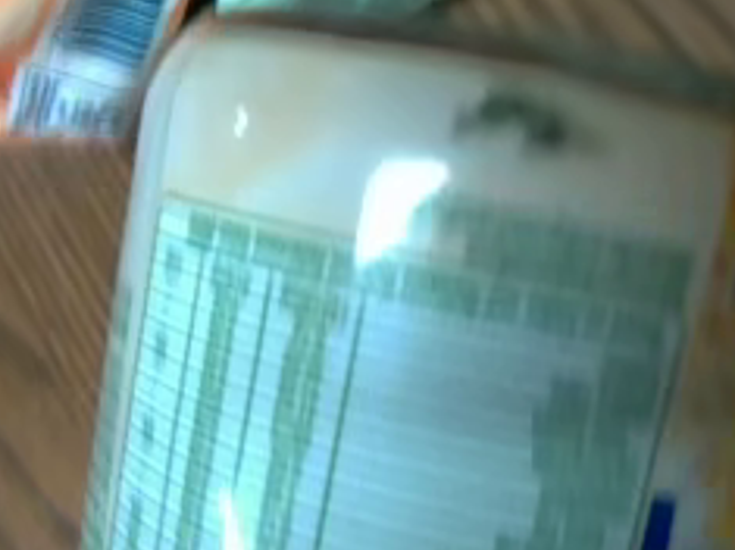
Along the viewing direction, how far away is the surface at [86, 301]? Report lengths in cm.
approx. 18.3cm
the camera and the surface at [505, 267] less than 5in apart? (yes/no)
yes
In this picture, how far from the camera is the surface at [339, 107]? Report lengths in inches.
approx. 2.5in
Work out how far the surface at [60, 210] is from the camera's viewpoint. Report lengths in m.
approx. 0.187m
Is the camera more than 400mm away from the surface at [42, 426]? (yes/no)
no
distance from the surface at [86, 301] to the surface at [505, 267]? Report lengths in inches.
approx. 5.3in
